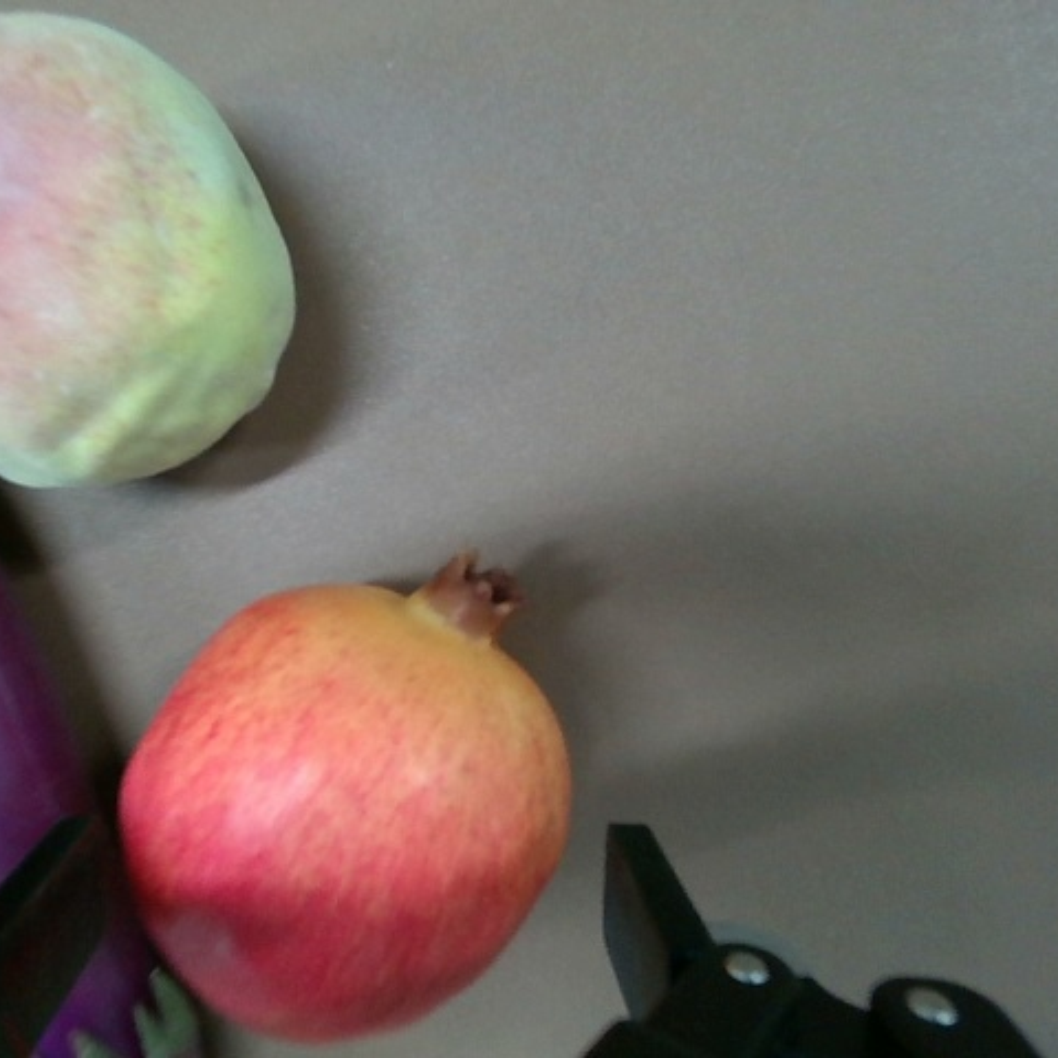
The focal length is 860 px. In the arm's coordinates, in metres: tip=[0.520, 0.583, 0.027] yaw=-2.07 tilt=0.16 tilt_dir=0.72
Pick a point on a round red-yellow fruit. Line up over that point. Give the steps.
Round red-yellow fruit: pixel (347, 803)
Where the gripper would land: (361, 842)
Gap right in the image ≈ 0.006 m
Gap up in the image ≈ 0.021 m
Image right, in the arm's axes = (cos(yaw), sin(yaw)) = (cos(-2.07), sin(-2.07)) = (-0.479, -0.878)
Image up, in the arm's axes = (-sin(yaw), cos(yaw)) = (0.878, -0.479)
Move = gap right × image right + gap up × image up = 0.006 × (-0.479, -0.878) + 0.021 × (0.878, -0.479) = (0.016, -0.015) m
Target = tip + move = (0.520, 0.583) + (0.016, -0.015) = (0.536, 0.568) m
Distance to move = √(0.016² + (-0.015)²) = 0.022 m
Lined up to begin with (within 0.02 m)? 0.022 ≥ 0.02, so no
